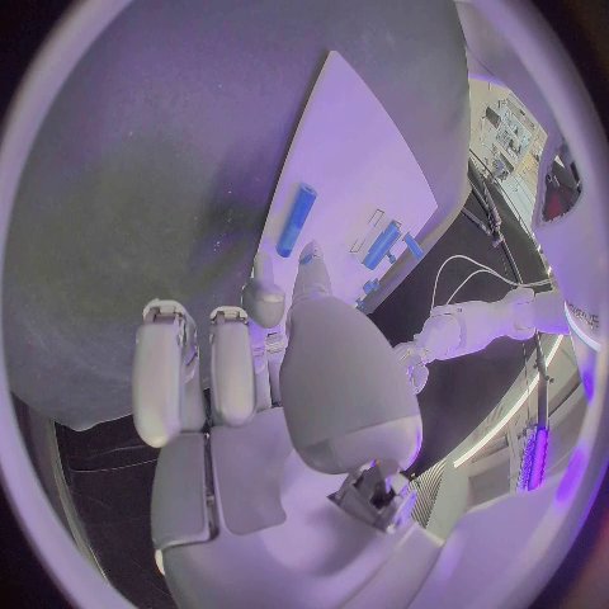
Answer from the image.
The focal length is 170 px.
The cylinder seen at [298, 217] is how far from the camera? About 117 mm.
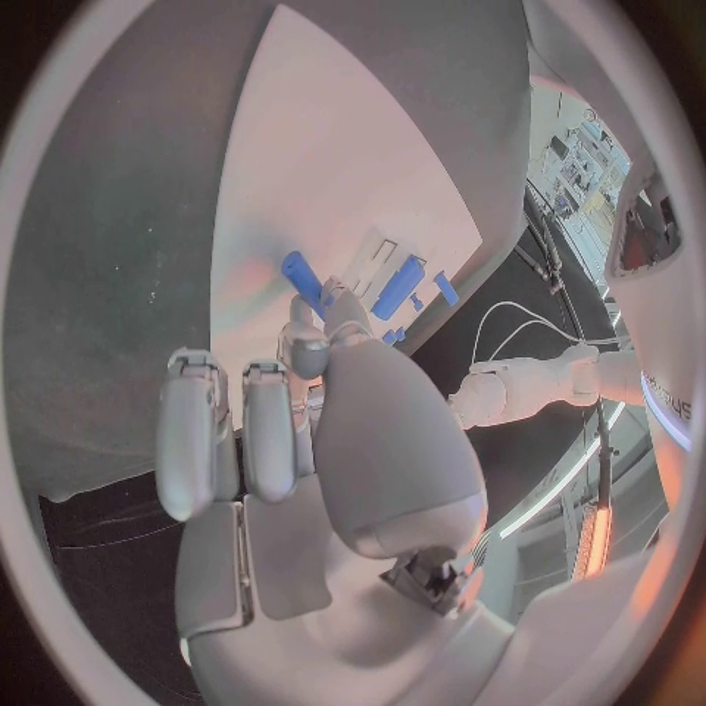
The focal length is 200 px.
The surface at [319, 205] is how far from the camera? About 105 mm.
